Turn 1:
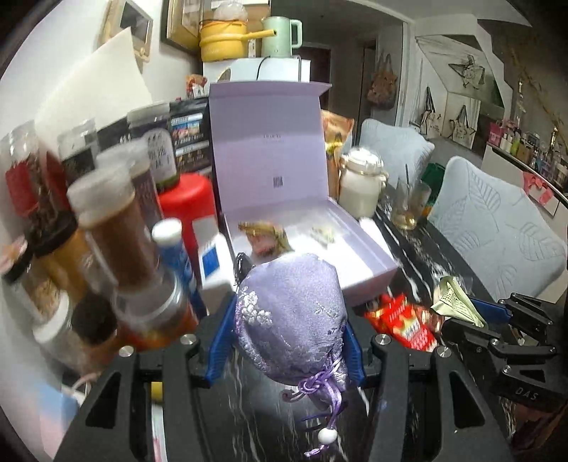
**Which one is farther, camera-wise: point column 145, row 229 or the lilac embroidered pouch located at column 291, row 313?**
point column 145, row 229

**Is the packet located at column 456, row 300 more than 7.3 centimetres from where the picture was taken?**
yes

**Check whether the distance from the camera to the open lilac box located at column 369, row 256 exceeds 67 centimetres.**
no

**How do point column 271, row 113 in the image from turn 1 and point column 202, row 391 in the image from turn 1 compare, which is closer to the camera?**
point column 202, row 391 in the image from turn 1

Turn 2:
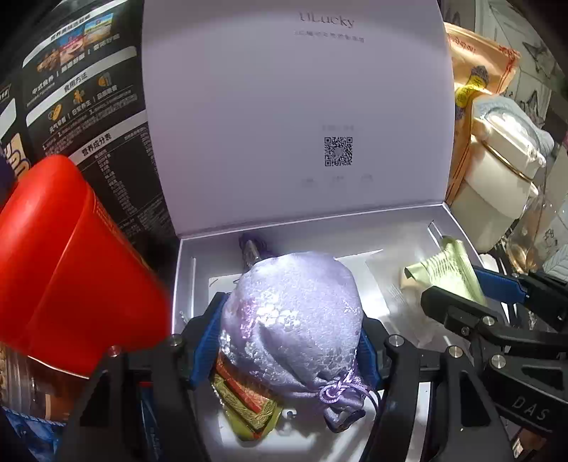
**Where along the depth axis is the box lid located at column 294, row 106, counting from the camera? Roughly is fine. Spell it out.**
eleven centimetres

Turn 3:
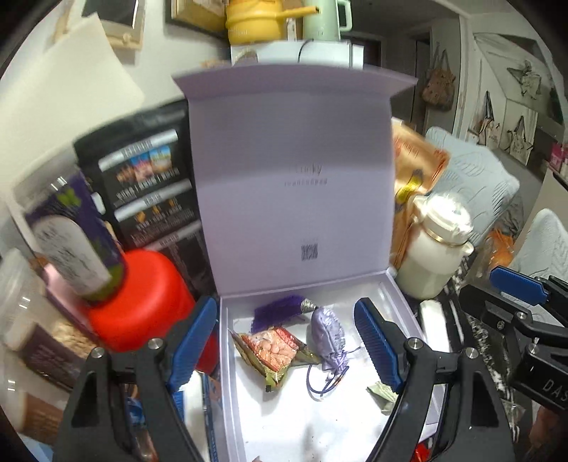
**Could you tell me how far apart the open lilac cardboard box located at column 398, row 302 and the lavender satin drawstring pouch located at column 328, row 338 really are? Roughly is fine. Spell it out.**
eleven centimetres

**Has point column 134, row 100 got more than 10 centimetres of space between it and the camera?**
yes

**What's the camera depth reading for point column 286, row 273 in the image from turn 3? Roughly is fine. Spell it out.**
twenty-five centimetres

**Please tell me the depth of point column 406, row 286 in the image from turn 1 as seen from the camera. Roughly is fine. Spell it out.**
thirty-three centimetres

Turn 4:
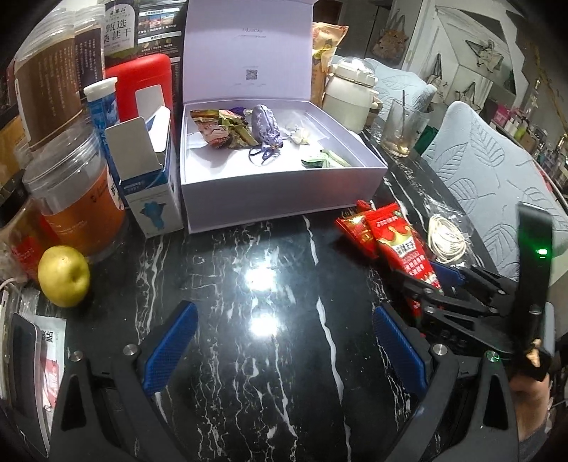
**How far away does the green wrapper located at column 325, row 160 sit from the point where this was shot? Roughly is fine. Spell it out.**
twenty-six centimetres

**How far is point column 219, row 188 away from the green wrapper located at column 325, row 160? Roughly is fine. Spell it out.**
fifteen centimetres

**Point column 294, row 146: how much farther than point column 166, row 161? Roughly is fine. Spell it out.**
seventeen centimetres

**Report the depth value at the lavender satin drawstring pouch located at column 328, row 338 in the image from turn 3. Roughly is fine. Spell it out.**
twenty-one centimetres

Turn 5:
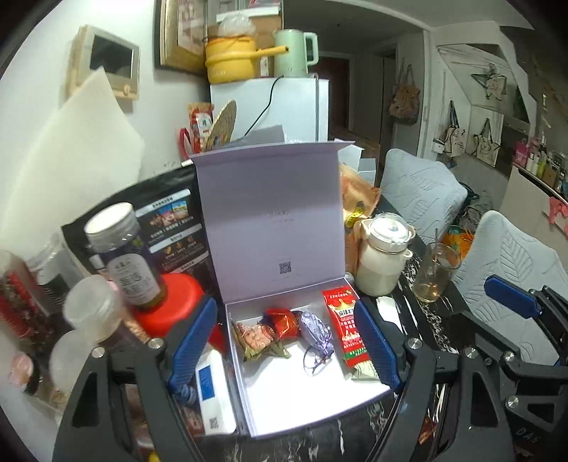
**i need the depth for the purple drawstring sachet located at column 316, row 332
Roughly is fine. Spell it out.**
thirty-one centimetres

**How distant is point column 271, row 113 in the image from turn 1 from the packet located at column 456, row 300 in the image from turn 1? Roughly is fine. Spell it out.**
forty centimetres

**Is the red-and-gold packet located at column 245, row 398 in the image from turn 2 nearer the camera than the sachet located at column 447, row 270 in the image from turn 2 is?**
yes

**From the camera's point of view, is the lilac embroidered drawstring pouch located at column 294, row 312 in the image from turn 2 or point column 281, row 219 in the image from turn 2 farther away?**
point column 281, row 219 in the image from turn 2

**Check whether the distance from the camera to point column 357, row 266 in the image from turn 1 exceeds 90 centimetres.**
no

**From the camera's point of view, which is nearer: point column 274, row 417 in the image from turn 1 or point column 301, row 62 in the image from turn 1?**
point column 274, row 417 in the image from turn 1

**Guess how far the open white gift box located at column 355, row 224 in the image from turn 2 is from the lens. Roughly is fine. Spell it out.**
fifteen centimetres

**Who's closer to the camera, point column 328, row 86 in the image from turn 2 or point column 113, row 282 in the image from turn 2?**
point column 113, row 282 in the image from turn 2

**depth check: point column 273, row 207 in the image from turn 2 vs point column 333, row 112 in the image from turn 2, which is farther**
point column 273, row 207 in the image from turn 2

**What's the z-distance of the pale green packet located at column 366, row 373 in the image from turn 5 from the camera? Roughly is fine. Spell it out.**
twenty-seven centimetres

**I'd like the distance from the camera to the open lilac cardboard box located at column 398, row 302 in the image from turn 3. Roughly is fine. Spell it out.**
twenty-four centimetres

